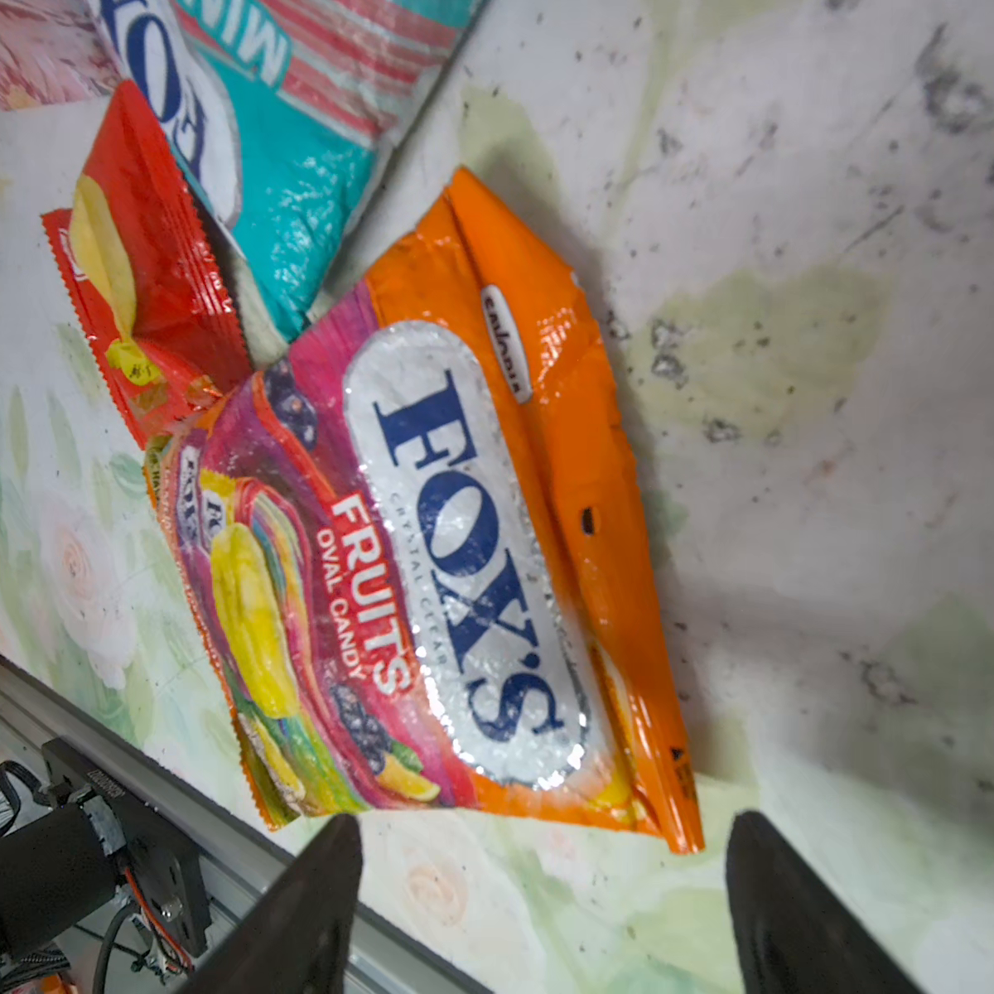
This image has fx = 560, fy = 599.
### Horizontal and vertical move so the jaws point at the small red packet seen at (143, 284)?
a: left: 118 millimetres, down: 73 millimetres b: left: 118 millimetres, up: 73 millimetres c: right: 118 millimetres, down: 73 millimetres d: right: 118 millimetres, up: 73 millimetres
b

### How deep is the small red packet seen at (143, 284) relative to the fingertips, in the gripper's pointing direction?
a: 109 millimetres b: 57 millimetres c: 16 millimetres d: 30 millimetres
a

